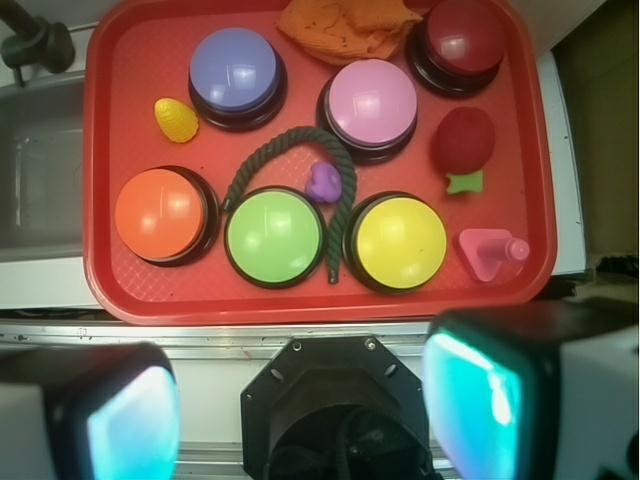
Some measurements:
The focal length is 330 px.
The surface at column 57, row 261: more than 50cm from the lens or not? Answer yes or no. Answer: no
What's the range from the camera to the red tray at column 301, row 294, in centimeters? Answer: 30.1cm
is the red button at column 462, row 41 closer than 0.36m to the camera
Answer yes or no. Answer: yes
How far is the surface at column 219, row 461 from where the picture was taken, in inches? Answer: 11.6in
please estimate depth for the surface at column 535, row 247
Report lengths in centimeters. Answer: 29.3cm
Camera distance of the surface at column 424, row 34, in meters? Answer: 0.269m
